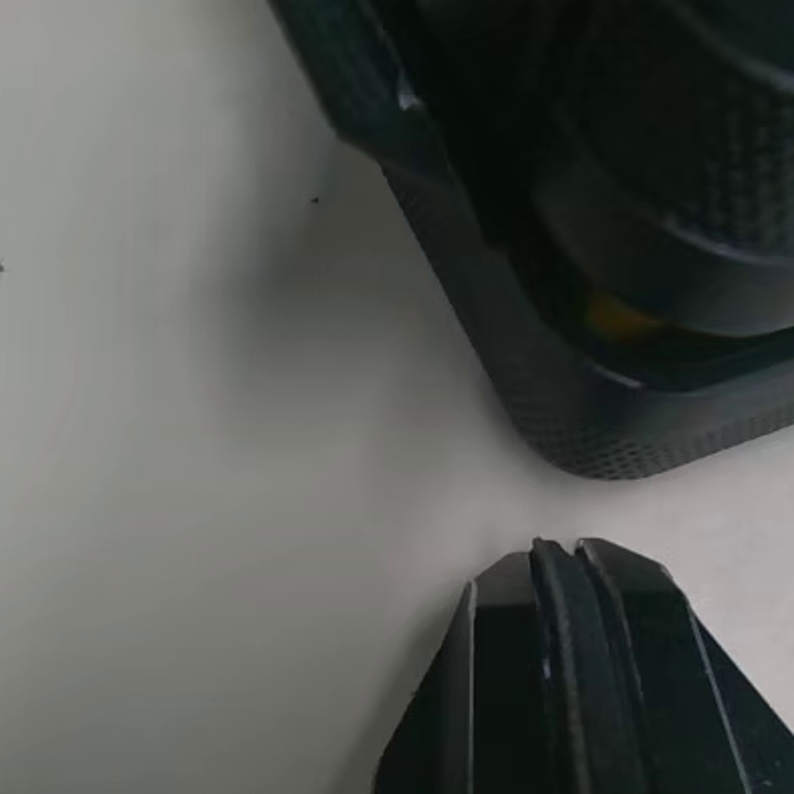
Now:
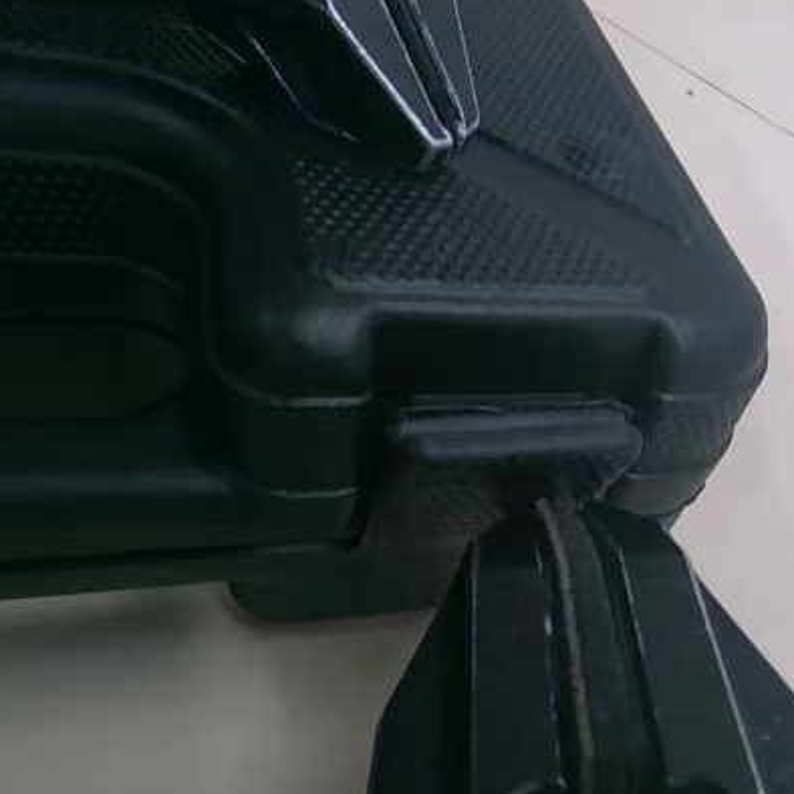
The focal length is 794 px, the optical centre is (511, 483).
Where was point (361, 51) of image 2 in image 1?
out of view
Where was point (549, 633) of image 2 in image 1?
on the gripper
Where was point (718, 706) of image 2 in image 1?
on the gripper
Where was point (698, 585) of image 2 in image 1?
on the gripper
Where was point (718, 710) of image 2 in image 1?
on the gripper
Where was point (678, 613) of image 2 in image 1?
on the gripper
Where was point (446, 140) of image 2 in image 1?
out of view
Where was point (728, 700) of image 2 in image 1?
on the gripper
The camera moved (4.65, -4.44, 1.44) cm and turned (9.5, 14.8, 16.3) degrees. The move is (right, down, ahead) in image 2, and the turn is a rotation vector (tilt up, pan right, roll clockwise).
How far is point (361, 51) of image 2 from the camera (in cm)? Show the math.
Same point in image 1: out of view, so can't triangulate
Estimated depth ≈ 7.7 cm
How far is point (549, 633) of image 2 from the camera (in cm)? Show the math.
Same point in image 1: it moves with the camera, so can't triangulate
Estimated depth ≈ 6.6 cm
